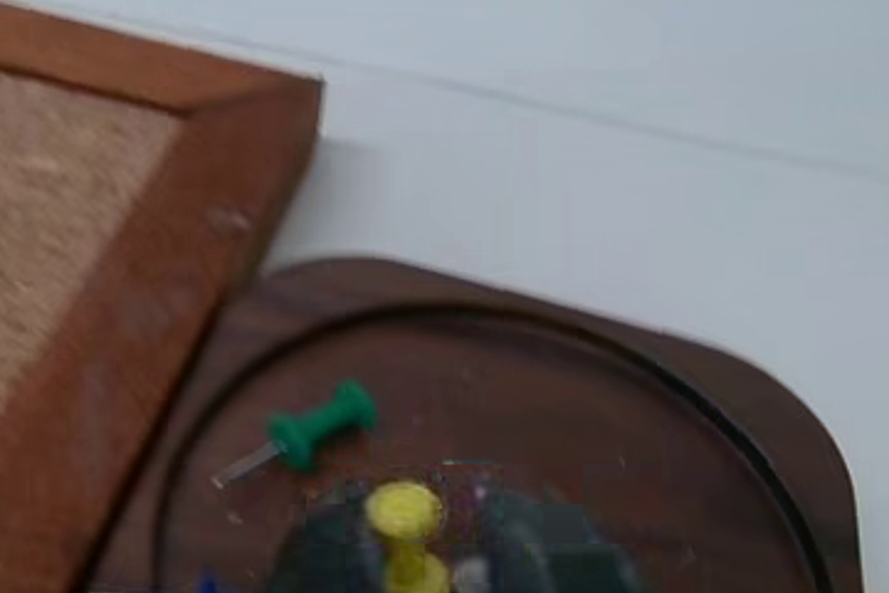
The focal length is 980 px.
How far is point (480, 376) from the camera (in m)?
0.138
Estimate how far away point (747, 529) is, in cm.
12.7
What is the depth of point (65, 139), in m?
0.155
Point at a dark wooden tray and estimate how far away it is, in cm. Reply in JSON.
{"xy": [695, 460], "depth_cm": 13.4}
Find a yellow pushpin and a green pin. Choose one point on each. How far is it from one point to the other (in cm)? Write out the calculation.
Yellow pushpin: pixel (403, 510), depth ≈ 9.1 cm
Green pin: pixel (349, 411), depth ≈ 12.8 cm
Gap across the image ≈ 1.1 cm
Depth gap = 12.8 - 9.1 = 3.7 cm
Straight-line distance = √(gap across the image² + depth gap²) = √(1.1² + 3.7²) = 3.9 cm
